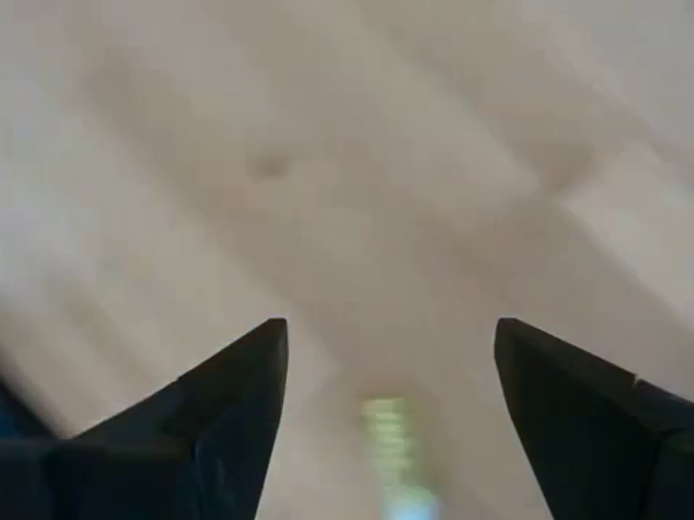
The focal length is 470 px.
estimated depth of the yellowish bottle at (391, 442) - 262 mm.
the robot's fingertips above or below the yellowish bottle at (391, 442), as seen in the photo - Above.
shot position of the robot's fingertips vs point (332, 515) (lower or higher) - Higher.
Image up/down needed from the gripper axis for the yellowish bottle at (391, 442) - Down.
